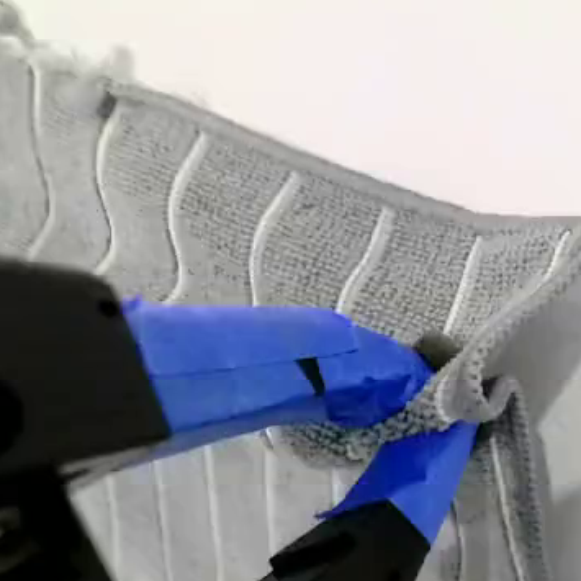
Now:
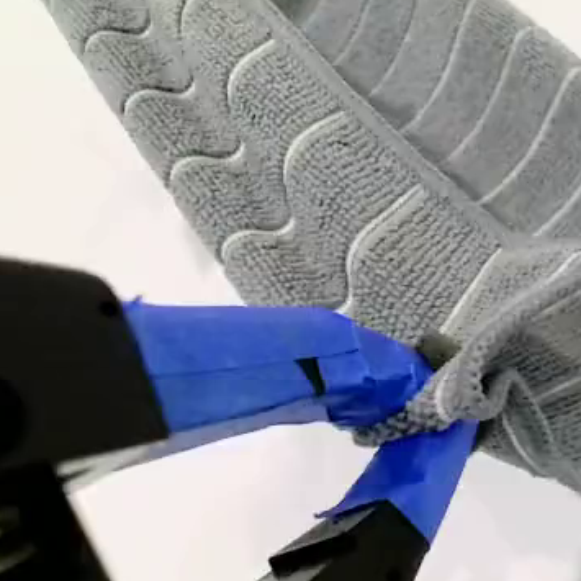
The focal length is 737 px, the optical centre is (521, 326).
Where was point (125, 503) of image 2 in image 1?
out of view
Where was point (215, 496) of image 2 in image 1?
out of view
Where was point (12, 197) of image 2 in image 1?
out of view
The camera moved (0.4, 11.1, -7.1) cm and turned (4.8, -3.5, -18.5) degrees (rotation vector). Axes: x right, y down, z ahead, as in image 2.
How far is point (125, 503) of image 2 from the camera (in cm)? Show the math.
Match in image 1: out of view, so can't triangulate
Depth by eye: about 29.3 cm
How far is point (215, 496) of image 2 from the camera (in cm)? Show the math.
Match in image 1: out of view, so can't triangulate
Depth by eye: about 27.1 cm
